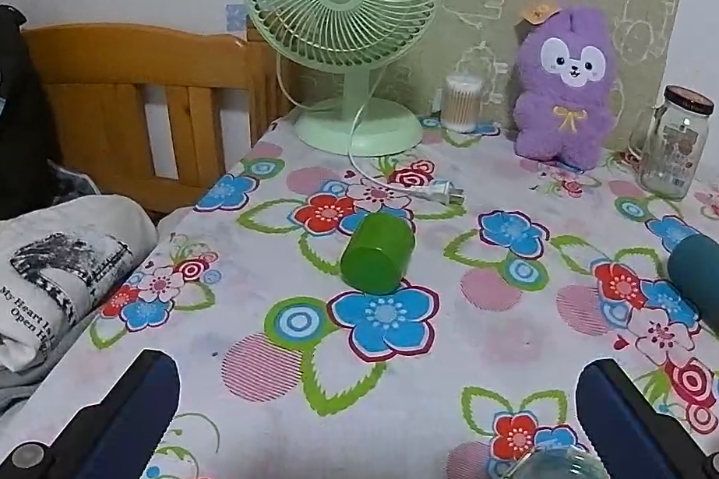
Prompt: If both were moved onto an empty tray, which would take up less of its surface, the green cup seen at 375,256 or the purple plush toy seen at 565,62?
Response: The green cup

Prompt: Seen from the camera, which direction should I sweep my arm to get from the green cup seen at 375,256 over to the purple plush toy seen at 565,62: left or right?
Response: Right

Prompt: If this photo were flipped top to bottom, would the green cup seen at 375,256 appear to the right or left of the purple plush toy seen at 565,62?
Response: Left

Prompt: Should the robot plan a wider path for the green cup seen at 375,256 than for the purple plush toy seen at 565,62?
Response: No

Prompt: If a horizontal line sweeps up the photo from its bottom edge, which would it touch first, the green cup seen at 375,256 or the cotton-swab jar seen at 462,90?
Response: The green cup

